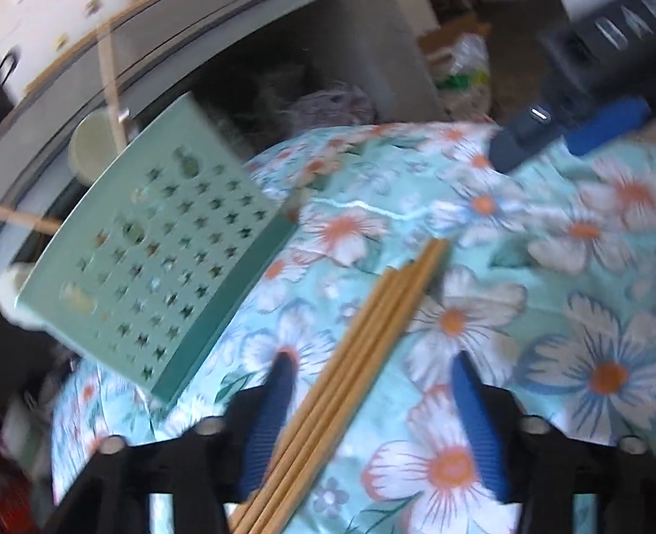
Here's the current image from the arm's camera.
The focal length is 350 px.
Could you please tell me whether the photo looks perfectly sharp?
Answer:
No, the photo looks somewhat soft and blurry, especially in the background.
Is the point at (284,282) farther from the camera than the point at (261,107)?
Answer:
No
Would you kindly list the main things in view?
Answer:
Wooden sticks, a perforated basket, a floral cloth and gripper fingers.
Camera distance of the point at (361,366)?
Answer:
The point at (361,366) sits about 0.157 meters away.
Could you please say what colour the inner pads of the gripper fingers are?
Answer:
The inner pads of the gripper fingers are blue.
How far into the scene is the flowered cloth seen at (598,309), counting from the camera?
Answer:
Roughly 0.114 meters from the viewpoint.
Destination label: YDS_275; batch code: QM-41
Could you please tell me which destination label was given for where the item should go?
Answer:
The destination label given is YDS_275.
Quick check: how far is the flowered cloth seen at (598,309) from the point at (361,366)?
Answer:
Close to 0.111 meters.
